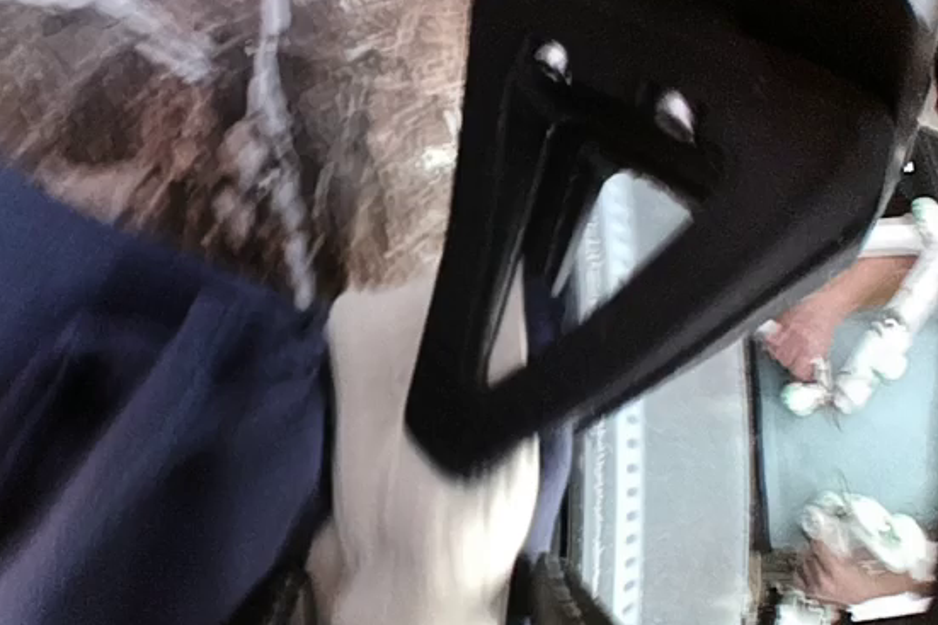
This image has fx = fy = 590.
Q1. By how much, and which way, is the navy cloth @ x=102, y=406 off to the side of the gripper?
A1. Around 0.049 m left.

